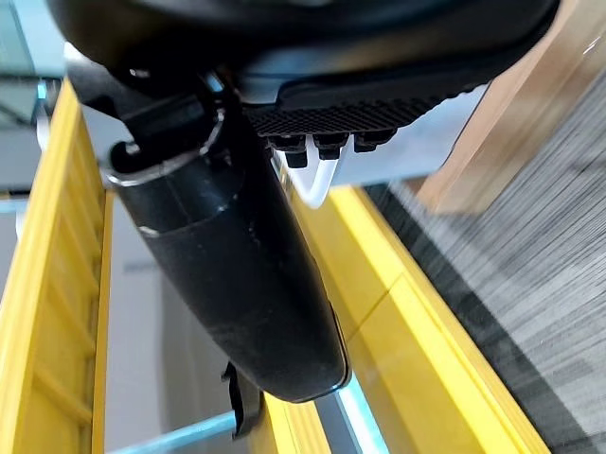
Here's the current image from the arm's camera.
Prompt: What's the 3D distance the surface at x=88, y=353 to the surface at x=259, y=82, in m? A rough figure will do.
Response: Approx. 0.75 metres.

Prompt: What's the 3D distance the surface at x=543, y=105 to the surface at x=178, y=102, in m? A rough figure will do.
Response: Approx. 0.70 metres.

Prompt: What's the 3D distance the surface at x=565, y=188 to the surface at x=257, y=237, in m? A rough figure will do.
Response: Approx. 0.75 metres.

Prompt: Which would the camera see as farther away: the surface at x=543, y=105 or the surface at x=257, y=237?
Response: The surface at x=543, y=105.

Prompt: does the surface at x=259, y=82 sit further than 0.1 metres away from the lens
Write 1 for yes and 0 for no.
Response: 0

